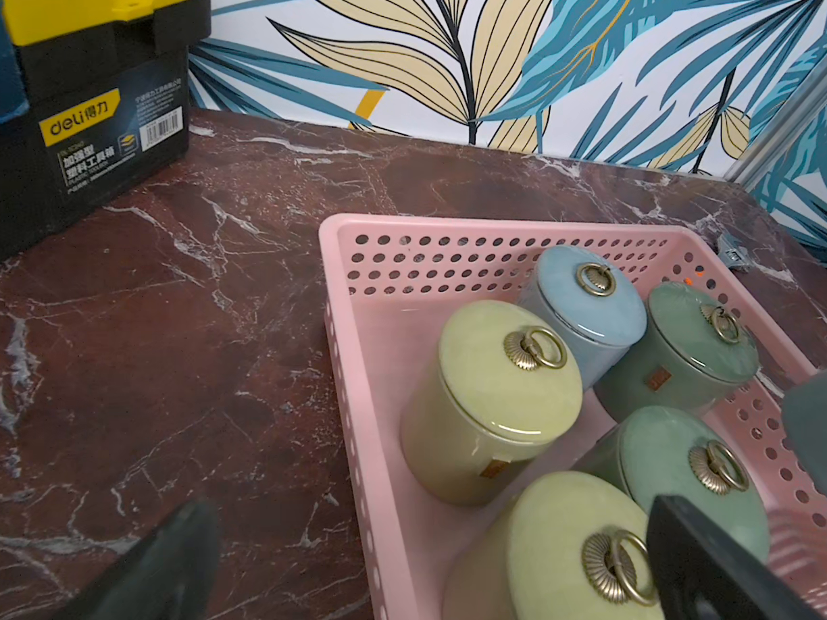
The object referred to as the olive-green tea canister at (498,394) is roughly 0.11 meters long.
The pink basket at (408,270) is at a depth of 0.32 meters.
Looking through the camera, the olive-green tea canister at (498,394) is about 0.22 meters away.
